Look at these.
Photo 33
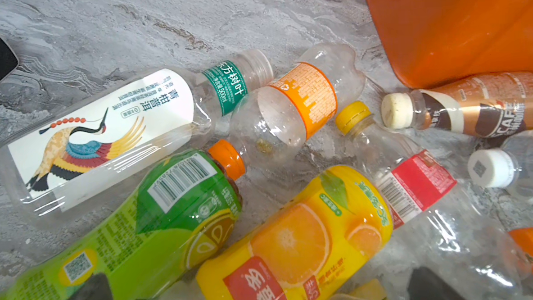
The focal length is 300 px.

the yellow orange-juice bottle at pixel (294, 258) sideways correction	Right by 2 cm.
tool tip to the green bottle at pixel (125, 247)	11 cm.
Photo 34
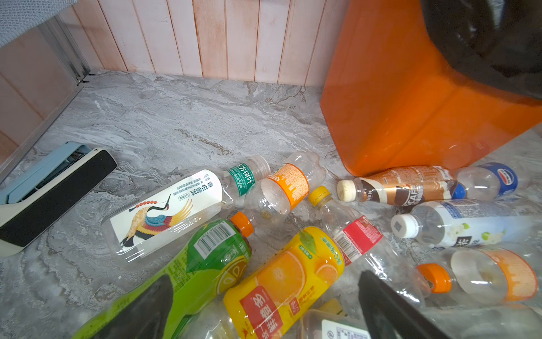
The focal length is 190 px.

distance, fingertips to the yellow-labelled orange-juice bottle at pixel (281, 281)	10 cm.
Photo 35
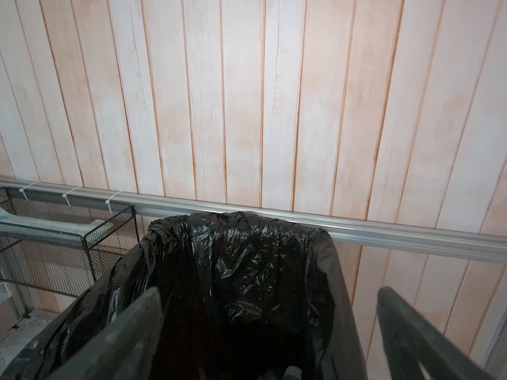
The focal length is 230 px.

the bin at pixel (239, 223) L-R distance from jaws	Left by 4 cm.
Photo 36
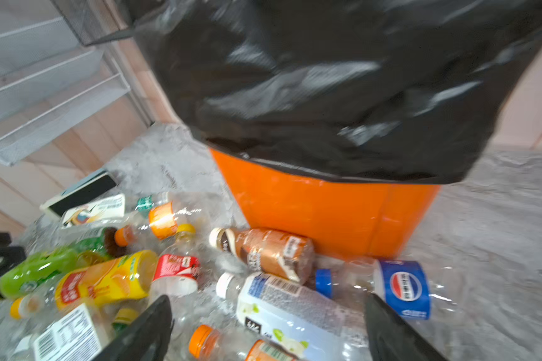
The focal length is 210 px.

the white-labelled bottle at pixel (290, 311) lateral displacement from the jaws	Right by 3 cm.
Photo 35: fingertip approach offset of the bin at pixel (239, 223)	26 cm.
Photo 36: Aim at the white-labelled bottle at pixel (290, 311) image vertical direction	Down.
